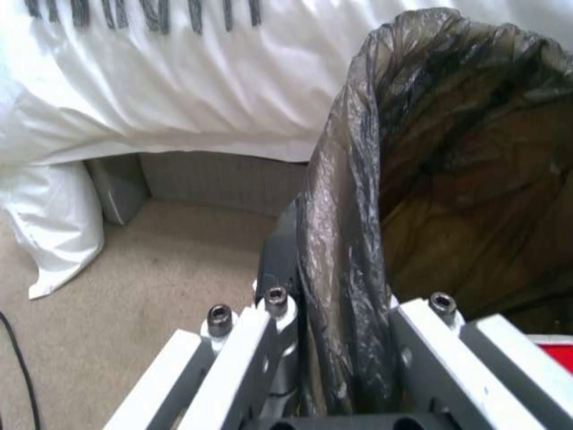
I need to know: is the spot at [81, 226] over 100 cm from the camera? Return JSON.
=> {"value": false}
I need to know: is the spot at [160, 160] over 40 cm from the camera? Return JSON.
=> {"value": true}
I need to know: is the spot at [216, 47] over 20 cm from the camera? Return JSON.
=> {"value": true}
